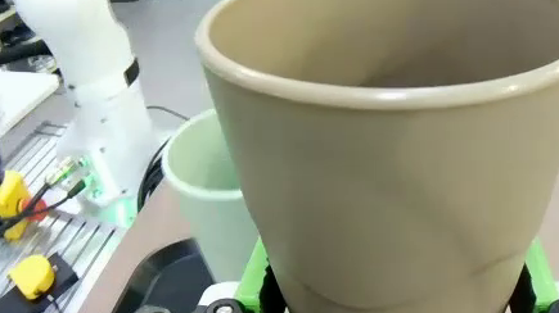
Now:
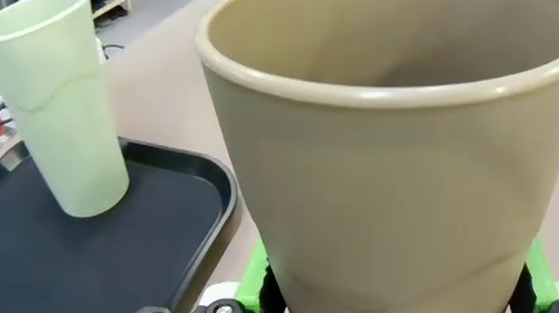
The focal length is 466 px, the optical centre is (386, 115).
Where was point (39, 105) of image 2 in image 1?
hidden
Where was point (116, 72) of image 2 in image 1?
hidden
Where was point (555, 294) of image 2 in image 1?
on the gripper
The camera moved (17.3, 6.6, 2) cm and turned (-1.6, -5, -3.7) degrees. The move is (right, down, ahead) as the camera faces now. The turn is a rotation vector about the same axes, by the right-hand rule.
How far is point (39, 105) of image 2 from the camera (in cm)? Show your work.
Same point in image 1: hidden, so can't triangulate
Estimated depth ≈ 23.7 cm
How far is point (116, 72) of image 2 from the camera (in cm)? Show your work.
Same point in image 1: hidden, so can't triangulate
Estimated depth ≈ 49.8 cm
